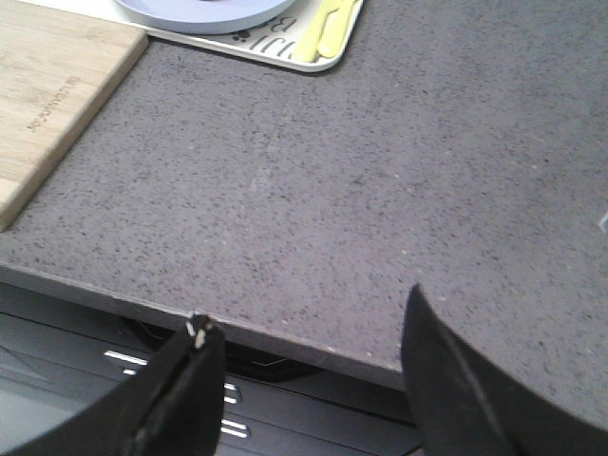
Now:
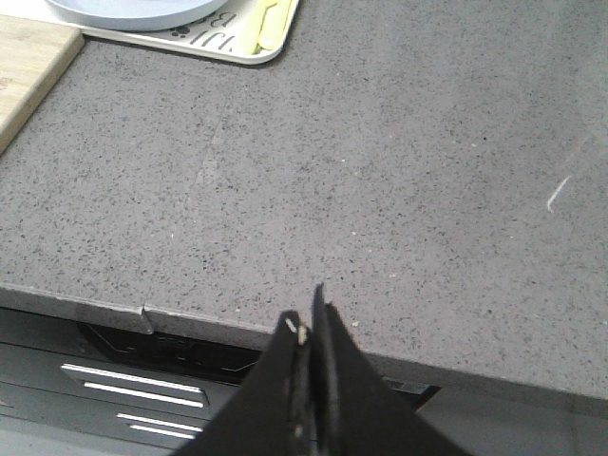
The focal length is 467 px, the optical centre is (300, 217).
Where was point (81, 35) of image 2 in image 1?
[146, 36]
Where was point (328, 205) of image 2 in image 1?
[379, 221]
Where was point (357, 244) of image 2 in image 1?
[407, 264]
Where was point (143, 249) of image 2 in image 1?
[197, 254]
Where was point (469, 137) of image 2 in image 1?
[530, 158]
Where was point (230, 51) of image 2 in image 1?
[289, 58]
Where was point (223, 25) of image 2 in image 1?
[283, 30]
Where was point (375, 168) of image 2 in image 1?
[430, 186]
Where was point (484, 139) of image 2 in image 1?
[546, 161]
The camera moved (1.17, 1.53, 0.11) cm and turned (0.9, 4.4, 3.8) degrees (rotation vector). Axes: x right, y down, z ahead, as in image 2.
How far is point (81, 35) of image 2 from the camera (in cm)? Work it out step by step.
In image 1: (146, 36)
Lens distortion: small
Without the rotation = (146, 36) rotated by (-0.9, -4.4, -3.8) degrees = (94, 51)
Disparity in y = 51 - 35 = 16 px
Pixels from centre = 51 - 217 = -166 px
Depth = (focal length × move down - pixels from centre × move ahead) / disparity = (467 × 1.53 - (-166) × 0.11) / 16 = (714.51 - (-18.26)) / 16 = 732.77 / 16 = 45.8 cm
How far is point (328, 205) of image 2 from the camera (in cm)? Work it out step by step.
In image 1: (379, 221)
Lens distortion: small
Without the rotation = (379, 221) rotated by (-0.9, -4.4, -3.8) degrees = (343, 224)
Disparity in y = 224 - 205 = 19 px
Pixels from centre = 224 - 217 = 7 px
Depth = (focal length × move down - pixels from centre × move ahead) / disparity = (467 × 1.53 - 7 × 0.11) / 19 = (714.51 - 0.77) / 19 = 713.74 / 19 = 37.6 cm
